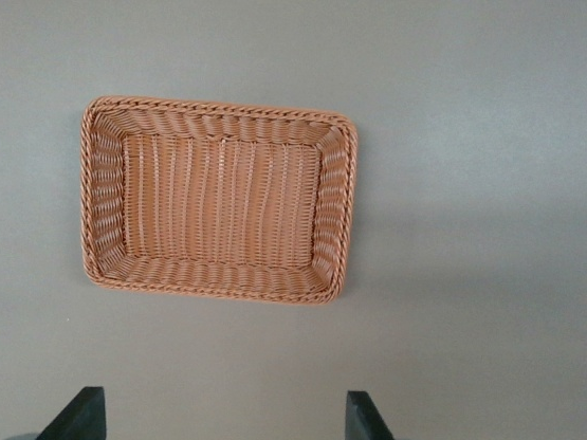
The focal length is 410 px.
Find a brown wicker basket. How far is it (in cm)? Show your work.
Position in the image: (212, 198)
Endpoints: (82, 189), (351, 210)
Span in the image = √((351 - 82)² + (210 - 189)²) = 270 px
Physical span ≈ 34.5 cm
Distance = focal length × physical span / span in the image = 410 × 34.5 / 270 = 52.4 cm
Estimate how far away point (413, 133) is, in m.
0.56
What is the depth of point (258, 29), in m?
0.54
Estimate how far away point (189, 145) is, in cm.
56.6
